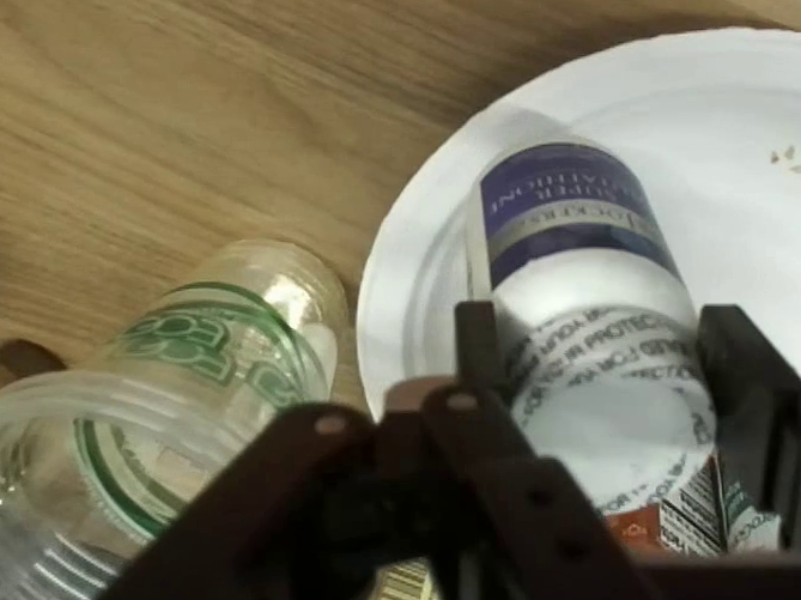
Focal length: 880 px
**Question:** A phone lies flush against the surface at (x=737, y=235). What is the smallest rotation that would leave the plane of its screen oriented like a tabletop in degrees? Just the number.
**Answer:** 0

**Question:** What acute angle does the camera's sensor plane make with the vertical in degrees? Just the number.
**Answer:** 55

